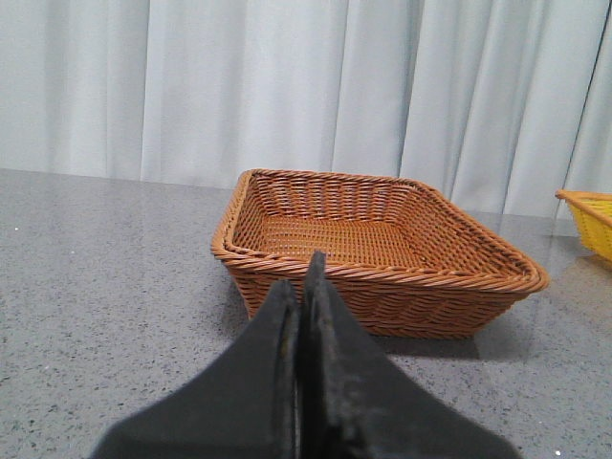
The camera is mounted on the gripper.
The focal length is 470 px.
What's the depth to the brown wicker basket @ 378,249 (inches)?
It's roughly 20.4 inches from the lens.
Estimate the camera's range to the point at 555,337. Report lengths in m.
Looks like 0.386 metres.
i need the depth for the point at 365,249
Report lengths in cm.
Close to 51.2 centimetres.
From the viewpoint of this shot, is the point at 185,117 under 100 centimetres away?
Yes.
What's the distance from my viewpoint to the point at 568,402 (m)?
0.300 metres.
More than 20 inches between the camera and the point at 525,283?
No.
